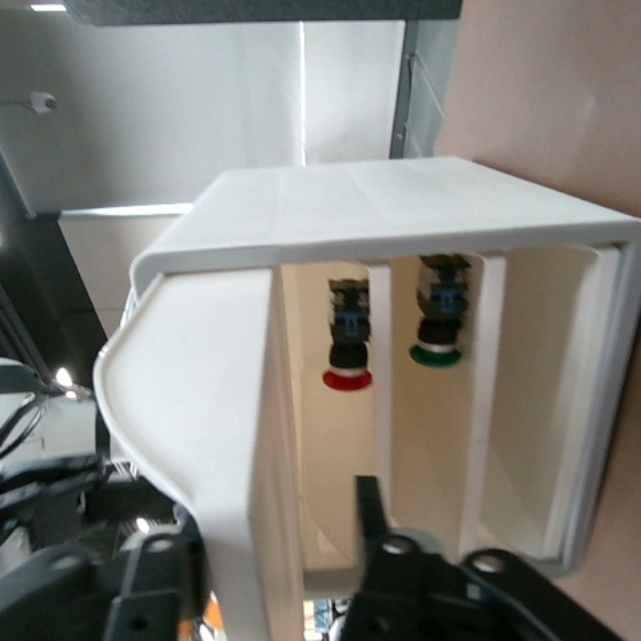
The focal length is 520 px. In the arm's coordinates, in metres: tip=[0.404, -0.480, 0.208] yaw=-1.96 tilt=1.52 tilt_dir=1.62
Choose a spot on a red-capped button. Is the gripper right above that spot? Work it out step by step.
Red-capped button: pixel (345, 351)
Going straight down, the gripper lands at: (289, 521)
Offset right in the picture ≈ -0.201 m (measured in the arm's xy plane; from this camera angle, the point appears right of the landing spot)
Offset up in the picture ≈ -0.068 m (measured in the arm's xy plane; from this camera angle, the point appears above the landing spot)
Picture right, in the arm's axes = (cos(yaw), sin(yaw)) = (cos(-1.96), sin(-1.96)) = (-0.379, -0.925)
Picture up, in the arm's axes = (-sin(yaw), cos(yaw)) = (0.925, -0.379)
Move = offset right × picture right + offset up × picture up = -0.201 × (-0.379, -0.925) + (-0.068) × (0.925, -0.379) = (0.013, 0.212) m
Target = tip + move = (0.404, -0.480) + (0.013, 0.212) = (0.417, -0.268) m
Length of the move = √(0.013² + 0.212²) = 0.212 m
Lined up (within 0.02 m)? 0.212 ≥ 0.02, so no
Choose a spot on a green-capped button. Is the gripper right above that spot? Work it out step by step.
Green-capped button: pixel (437, 321)
Going straight down, the gripper lands at: (289, 521)
Offset right in the picture ≈ -0.205 m (measured in the arm's xy plane; from this camera angle, the point appears right of the landing spot)
Offset up in the picture ≈ -0.048 m (measured in the arm's xy plane; from this camera angle, the point appears above the landing spot)
Picture right, in the arm's axes = (cos(yaw), sin(yaw)) = (cos(-1.96), sin(-1.96)) = (-0.379, -0.925)
Picture up, in the arm's axes = (-sin(yaw), cos(yaw)) = (0.925, -0.379)
Move = offset right × picture right + offset up × picture up = -0.205 × (-0.379, -0.925) + (-0.048) × (0.925, -0.379) = (0.033, 0.208) m
Target = tip + move = (0.404, -0.480) + (0.033, 0.208) = (0.437, -0.272) m
Length of the move = √(0.033² + 0.208²) = 0.211 m
Lined up (within 0.02 m)? 0.211 ≥ 0.02, so no
